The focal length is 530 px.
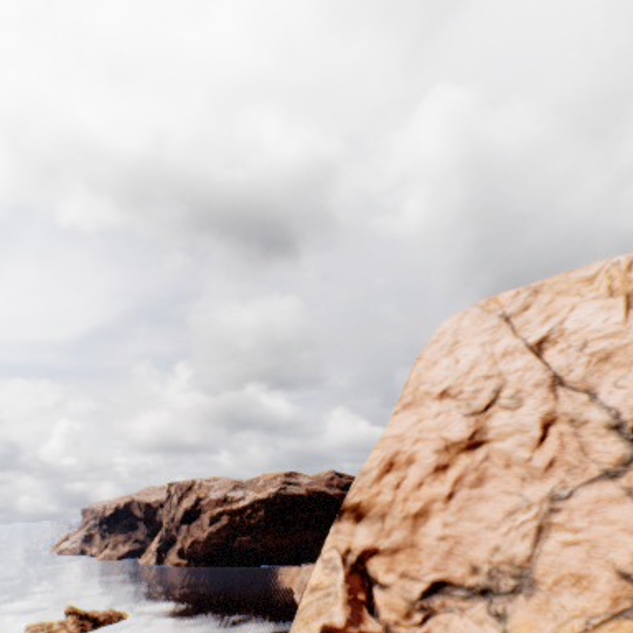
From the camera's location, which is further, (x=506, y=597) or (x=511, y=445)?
(x=511, y=445)

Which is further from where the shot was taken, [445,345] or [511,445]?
[445,345]

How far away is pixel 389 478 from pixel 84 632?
1281 inches

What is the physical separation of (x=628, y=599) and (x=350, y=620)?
47.3 ft

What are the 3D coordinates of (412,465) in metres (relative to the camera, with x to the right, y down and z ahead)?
(7.02, 11.46, 39.13)

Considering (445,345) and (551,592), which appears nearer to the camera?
(551,592)

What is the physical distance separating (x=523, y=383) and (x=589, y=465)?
25.6 feet

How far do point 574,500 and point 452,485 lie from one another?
7.73 metres

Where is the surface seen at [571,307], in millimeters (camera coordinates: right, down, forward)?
(18139, -77, 41317)

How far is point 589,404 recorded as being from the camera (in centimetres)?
3537

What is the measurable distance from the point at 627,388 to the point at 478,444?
9553 millimetres

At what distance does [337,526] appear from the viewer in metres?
38.3

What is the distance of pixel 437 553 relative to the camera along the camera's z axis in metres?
34.4

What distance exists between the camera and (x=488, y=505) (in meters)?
34.6

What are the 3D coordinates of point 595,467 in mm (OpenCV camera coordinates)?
(16455, 9366, 32583)

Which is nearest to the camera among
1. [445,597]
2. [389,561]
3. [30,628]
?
[445,597]

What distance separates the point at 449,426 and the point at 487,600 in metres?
12.8

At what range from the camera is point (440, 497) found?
120 feet

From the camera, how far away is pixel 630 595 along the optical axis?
26123 millimetres

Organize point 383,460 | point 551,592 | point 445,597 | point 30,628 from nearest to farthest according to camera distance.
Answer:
point 551,592 < point 445,597 < point 383,460 < point 30,628

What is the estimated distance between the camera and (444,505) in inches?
1422

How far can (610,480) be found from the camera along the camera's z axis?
3153 cm

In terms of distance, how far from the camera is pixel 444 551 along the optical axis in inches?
1350
